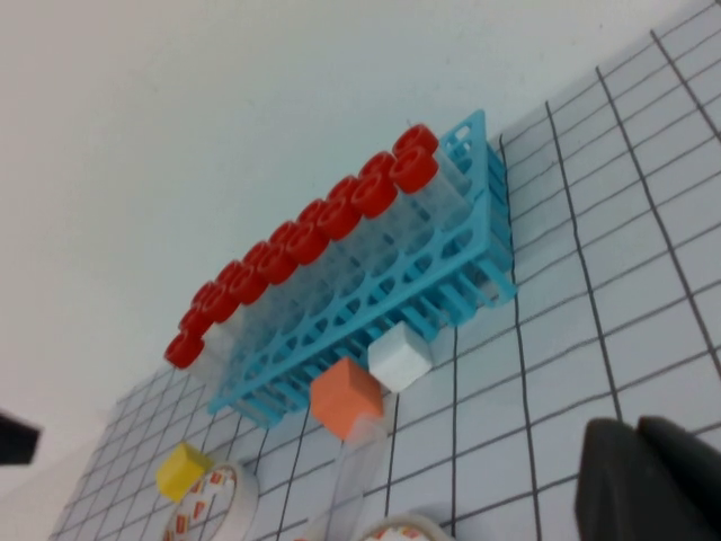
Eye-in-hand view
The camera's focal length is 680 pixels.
Q: If you counted objects on each side of the photo's vertical midline, which side's count, left or right, would leave out the yellow cube located at column 186, row 464?
A: Right.
Q: An instruction says 'move ___ from the yellow cube located at column 186, row 464 to reach the test tube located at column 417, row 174' in the camera's view. Which word would make it wrong, left or right?
A: Left.
